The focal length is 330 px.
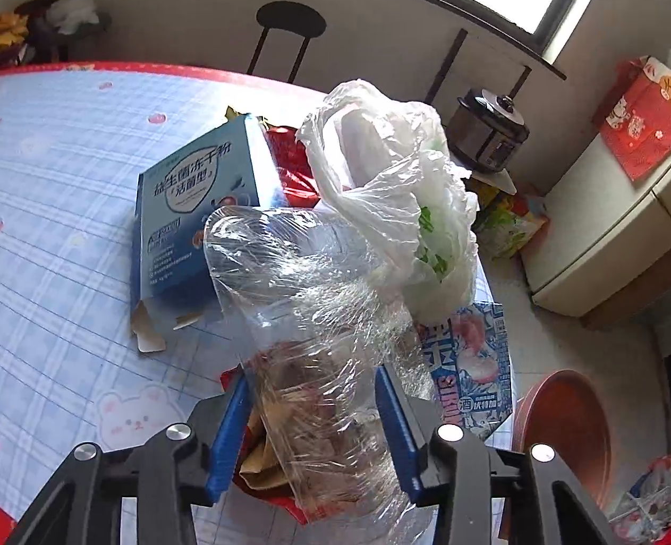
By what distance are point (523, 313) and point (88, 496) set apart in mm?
1680

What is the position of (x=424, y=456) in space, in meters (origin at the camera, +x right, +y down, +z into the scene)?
(0.023, 0.046, 0.070)

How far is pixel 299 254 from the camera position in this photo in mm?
144

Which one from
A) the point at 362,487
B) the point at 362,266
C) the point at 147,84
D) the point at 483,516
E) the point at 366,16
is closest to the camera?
the point at 483,516

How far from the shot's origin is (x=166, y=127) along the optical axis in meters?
0.348

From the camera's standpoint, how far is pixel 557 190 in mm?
1343

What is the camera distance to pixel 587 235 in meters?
1.130

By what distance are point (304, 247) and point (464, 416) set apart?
0.171 meters

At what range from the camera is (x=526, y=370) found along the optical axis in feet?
4.026

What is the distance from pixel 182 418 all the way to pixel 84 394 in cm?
8.1

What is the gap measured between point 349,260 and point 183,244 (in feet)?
0.417

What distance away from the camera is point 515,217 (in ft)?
4.330

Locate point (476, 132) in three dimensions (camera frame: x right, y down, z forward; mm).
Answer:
(493, -486, 987)

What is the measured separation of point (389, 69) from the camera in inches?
44.75

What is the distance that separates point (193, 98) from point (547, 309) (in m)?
1.776

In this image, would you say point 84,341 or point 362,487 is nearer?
point 362,487

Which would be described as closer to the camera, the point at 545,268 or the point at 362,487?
the point at 362,487

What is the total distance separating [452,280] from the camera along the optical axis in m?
0.223

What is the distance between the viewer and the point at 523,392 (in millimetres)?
1164

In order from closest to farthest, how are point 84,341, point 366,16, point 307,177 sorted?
1. point 84,341
2. point 307,177
3. point 366,16

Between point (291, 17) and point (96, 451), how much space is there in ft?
3.804

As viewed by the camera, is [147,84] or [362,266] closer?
[362,266]

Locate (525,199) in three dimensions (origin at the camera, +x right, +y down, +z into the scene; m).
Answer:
(0.939, -0.366, 1.392)
